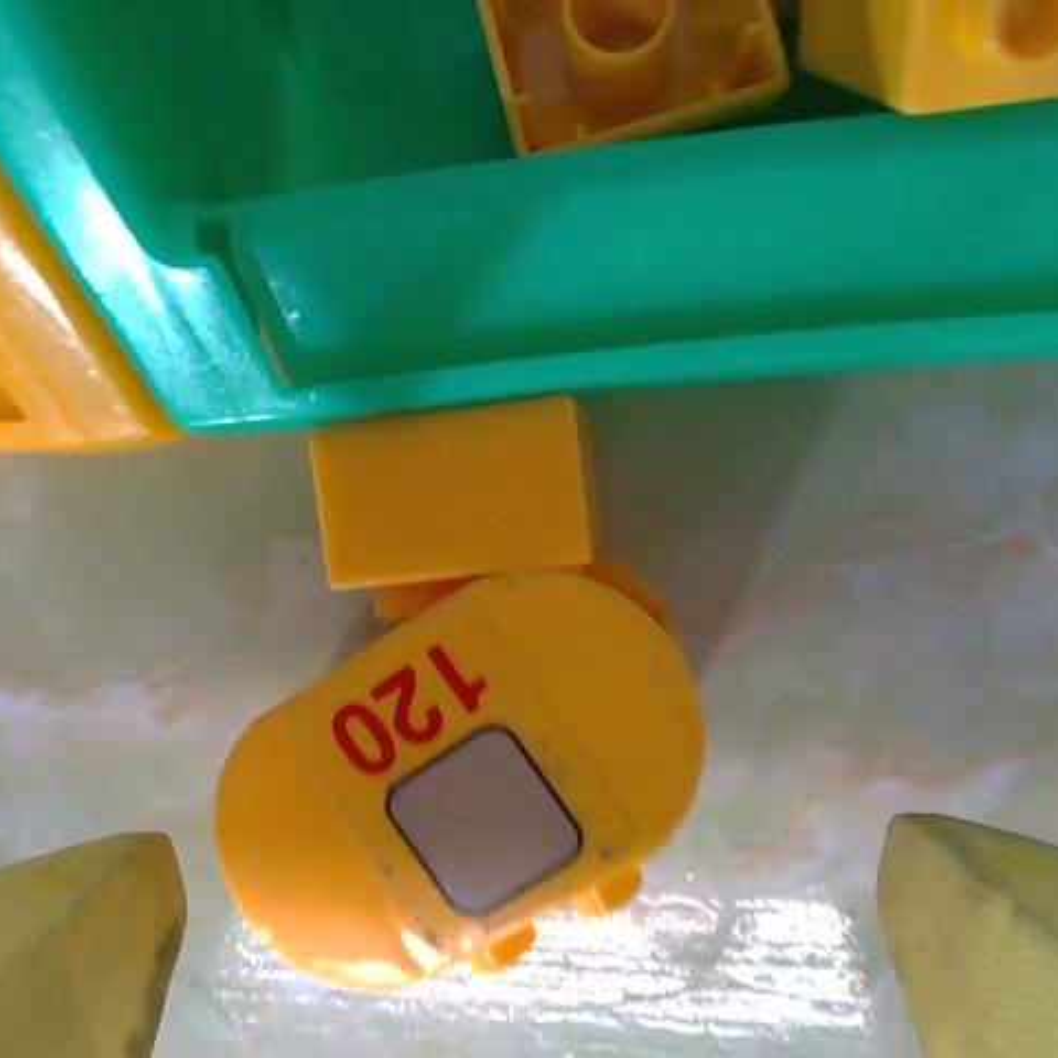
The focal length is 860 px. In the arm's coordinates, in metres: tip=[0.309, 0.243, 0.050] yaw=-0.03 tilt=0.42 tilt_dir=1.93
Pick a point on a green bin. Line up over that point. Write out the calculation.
Green bin: pixel (682, 243)
Spot straight below the gripper: (539, 839)
Offset right in the image ≈ 0.017 m
Offset up in the image ≈ 0.065 m
Image right, in the arm's axes = (cos(yaw), sin(yaw)) = (cos(-0.03), sin(-0.03)) = (1.000, -0.030)
Image up, in the arm's axes = (-sin(yaw), cos(yaw)) = (0.030, 1.000)
Move = offset right · image right + offset up · image up = 0.017 · (1.000, -0.030) + 0.065 · (0.030, 1.000) = (0.019, 0.064) m
Target = tip + move = (0.309, 0.243) + (0.019, 0.064) = (0.328, 0.307) m
Distance to move = √(0.019² + 0.064²) = 0.067 m
Lined up before moving (within 0.02 m)? 0.067 ≥ 0.02, so no
